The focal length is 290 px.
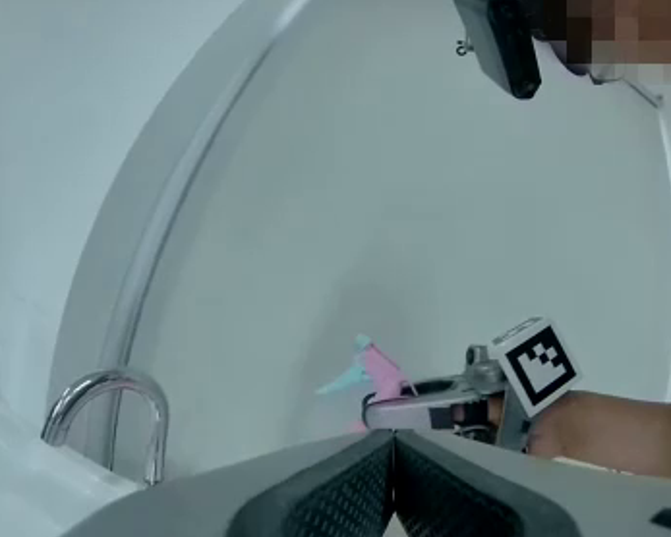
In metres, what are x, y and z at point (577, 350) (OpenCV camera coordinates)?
(0.564, 0.190, 0.527)

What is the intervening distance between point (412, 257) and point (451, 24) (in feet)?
2.602

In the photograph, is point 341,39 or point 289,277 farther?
point 341,39

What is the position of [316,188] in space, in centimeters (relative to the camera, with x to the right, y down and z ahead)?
(-4.2, -16.8, 60.9)

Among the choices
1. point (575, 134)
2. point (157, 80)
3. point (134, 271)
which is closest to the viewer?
point (157, 80)

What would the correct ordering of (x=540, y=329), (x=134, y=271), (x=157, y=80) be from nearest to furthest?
(x=540, y=329), (x=157, y=80), (x=134, y=271)

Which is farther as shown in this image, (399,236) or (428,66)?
(428,66)

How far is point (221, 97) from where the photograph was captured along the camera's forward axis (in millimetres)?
632

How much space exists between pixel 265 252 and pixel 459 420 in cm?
46.3

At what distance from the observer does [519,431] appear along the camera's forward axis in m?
0.205

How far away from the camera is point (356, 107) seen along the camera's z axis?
2.134 ft

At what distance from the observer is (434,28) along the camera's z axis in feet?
2.362

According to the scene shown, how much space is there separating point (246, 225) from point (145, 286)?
247mm

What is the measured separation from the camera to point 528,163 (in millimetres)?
626

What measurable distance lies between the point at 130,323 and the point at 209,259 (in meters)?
0.214

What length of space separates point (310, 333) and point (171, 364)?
291 millimetres

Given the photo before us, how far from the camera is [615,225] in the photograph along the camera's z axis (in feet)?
1.963

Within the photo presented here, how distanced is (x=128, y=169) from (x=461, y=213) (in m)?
0.652

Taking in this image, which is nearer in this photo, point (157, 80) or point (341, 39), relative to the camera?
point (157, 80)

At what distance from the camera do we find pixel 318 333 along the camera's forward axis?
550 millimetres

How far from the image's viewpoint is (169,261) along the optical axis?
1.901 ft

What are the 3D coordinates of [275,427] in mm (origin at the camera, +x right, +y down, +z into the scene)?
(-123, 304, 517)

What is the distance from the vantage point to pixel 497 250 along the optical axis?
1.898ft
